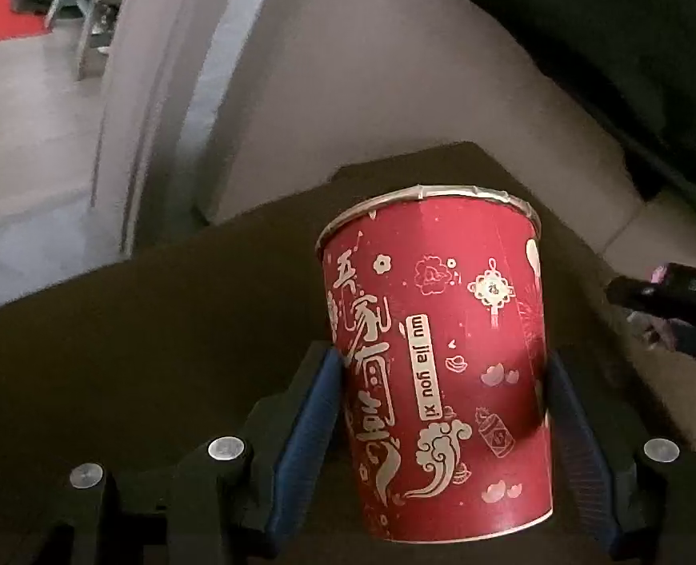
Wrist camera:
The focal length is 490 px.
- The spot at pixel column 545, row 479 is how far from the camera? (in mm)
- It's 109 millimetres away.
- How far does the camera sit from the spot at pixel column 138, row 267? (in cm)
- It's 19 centimetres away.
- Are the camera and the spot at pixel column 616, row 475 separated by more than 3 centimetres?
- Yes
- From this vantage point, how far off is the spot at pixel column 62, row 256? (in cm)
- The depth is 72 centimetres.
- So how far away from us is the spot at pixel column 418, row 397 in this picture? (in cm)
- The depth is 10 centimetres.
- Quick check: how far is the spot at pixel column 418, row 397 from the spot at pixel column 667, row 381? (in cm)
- Roughly 32 centimetres.
